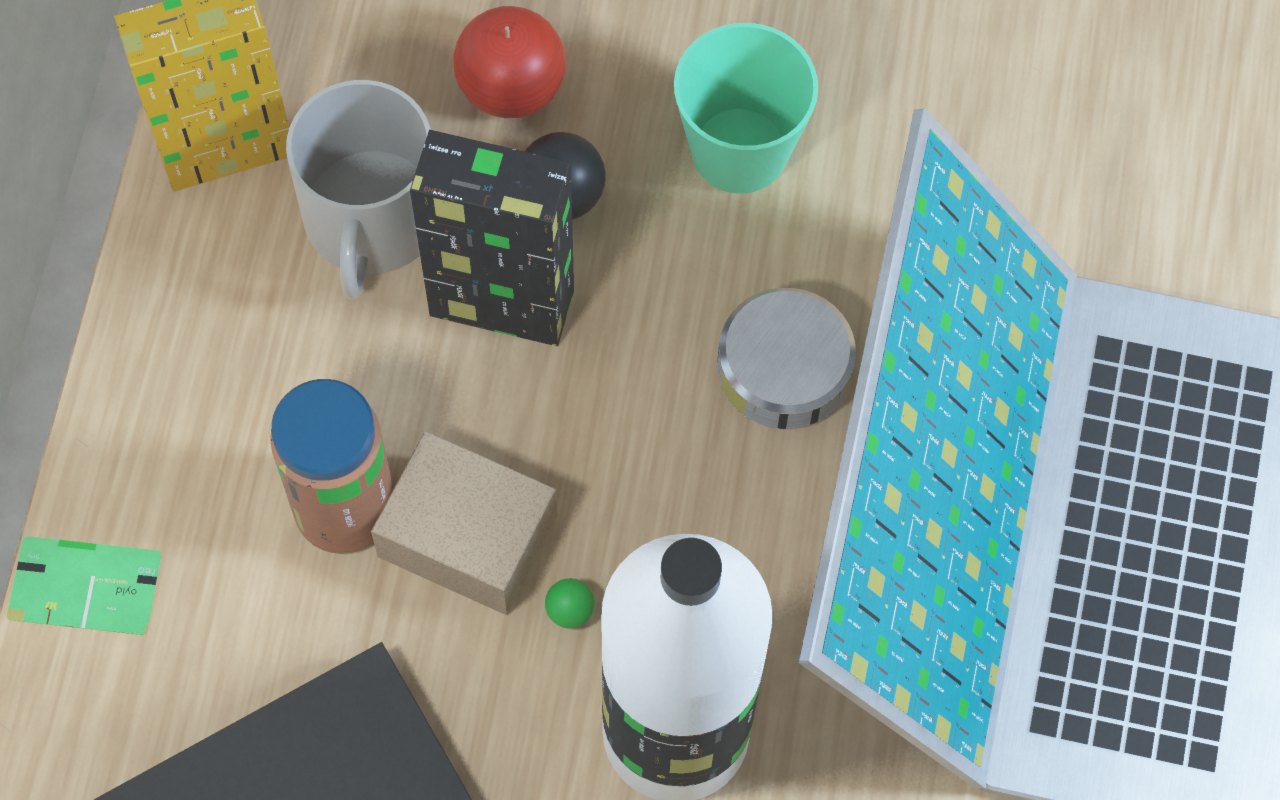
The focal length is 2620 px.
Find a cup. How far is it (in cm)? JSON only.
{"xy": [744, 103], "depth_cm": 171.1}
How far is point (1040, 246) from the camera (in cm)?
162.6
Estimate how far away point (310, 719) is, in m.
1.528
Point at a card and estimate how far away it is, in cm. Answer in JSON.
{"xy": [84, 585], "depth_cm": 159.2}
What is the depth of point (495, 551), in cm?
155.2
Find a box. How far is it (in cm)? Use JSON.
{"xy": [465, 522], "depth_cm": 155.8}
